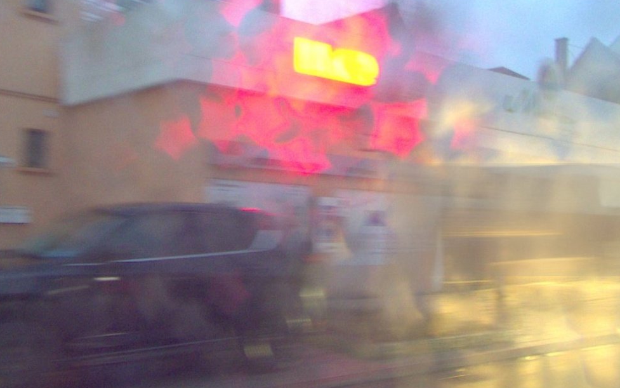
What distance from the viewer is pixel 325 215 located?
12.1m

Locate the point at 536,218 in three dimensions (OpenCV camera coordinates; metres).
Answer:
(5.78, 0.62, 17.62)

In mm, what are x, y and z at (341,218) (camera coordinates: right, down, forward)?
(571, 468, 12543)

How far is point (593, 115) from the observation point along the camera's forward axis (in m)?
19.5

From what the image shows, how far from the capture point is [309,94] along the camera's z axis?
475 inches

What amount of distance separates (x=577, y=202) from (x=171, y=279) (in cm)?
1757

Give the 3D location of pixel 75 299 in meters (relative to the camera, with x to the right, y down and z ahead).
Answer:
(-1.88, 0.82, 4.77)

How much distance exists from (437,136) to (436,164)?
0.60 meters

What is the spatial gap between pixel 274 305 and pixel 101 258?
1970 millimetres

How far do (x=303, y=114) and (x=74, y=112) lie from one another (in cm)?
473

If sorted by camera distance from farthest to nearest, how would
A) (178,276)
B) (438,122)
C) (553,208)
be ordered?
(553,208), (438,122), (178,276)

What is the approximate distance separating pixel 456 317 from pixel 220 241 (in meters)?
3.74

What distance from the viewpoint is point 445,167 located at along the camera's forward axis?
14.6 meters

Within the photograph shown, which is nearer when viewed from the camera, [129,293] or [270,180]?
[129,293]

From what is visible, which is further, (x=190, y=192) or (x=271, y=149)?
(x=271, y=149)

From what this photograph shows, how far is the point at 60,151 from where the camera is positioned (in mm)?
12461

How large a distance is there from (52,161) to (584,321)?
391 inches

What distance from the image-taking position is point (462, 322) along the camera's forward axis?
8.40m

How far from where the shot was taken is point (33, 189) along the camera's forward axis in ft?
39.4

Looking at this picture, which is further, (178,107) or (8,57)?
(8,57)

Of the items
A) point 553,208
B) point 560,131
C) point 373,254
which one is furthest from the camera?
point 553,208

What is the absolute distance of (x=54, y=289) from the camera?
482cm

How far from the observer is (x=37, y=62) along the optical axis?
1213cm
